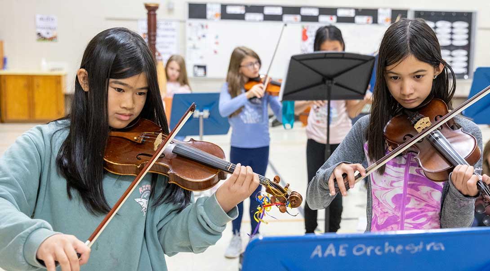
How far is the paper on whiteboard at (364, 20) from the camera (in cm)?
839.1
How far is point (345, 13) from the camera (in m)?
8.37
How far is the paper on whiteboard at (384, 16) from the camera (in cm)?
845.3
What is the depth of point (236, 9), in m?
8.11
